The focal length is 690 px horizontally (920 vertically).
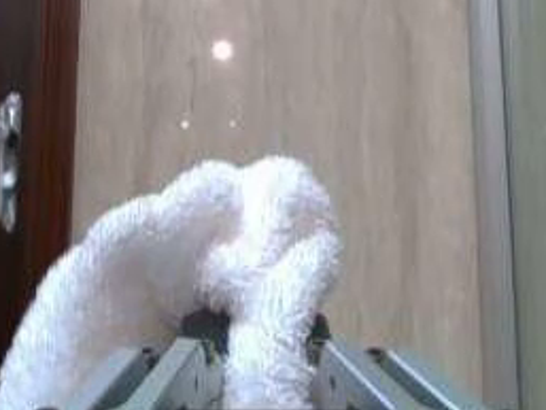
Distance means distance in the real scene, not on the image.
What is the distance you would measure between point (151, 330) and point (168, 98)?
67.7 centimetres

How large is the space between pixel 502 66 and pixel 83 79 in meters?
0.515

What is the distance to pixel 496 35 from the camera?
83.6cm

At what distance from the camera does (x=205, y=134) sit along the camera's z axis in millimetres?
854

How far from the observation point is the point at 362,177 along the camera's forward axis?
85.2 centimetres

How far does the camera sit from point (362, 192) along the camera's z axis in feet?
2.791

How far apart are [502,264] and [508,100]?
0.476 feet

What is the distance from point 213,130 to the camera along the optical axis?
85.4cm

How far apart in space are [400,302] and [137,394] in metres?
0.719

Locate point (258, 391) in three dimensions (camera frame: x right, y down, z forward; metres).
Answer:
(-0.004, 0.034, 0.173)

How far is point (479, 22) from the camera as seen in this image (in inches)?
33.44

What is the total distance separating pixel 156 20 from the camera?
86.5 cm

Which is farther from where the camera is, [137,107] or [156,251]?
[137,107]

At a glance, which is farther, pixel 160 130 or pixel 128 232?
pixel 160 130

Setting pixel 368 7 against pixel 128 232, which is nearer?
pixel 128 232

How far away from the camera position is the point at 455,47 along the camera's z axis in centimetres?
86.6

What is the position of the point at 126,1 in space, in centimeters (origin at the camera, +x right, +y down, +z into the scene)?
(-19.1, -19.9, 86.6)

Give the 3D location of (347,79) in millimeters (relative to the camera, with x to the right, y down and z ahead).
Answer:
(91, -119, 863)

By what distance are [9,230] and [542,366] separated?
2.215 ft

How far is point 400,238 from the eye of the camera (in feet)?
2.778

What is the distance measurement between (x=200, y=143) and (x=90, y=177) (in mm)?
142
